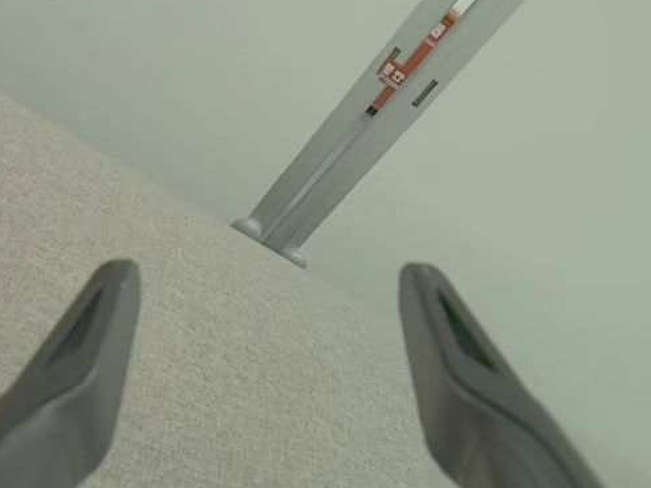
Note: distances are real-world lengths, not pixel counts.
How distant is point x=517, y=121 from point x=167, y=486? about 61.6 centimetres
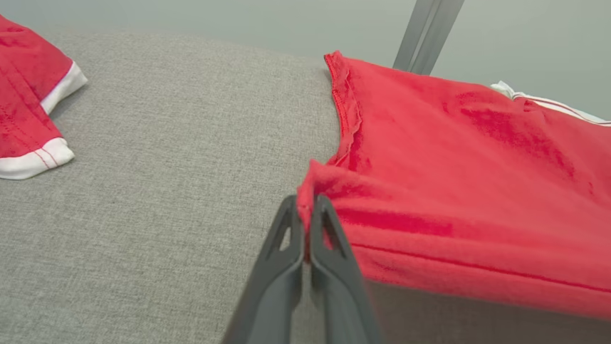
How distant is point x=575, y=3 from the grey metal post at x=437, y=7? about 22.7 centimetres
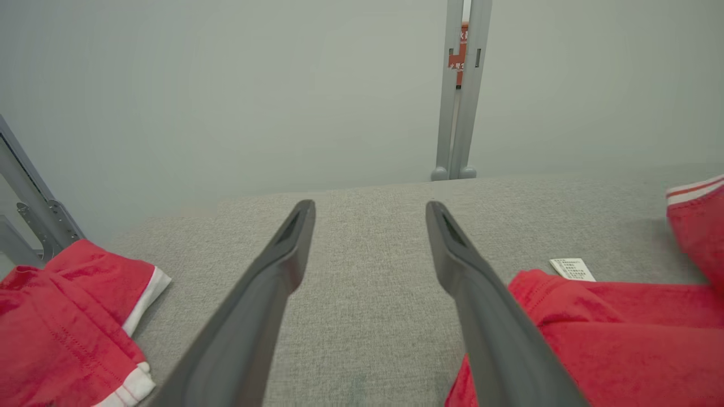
How distant is the pale wall at x=227, y=85 from the grey post at x=461, y=113? about 49.8 centimetres
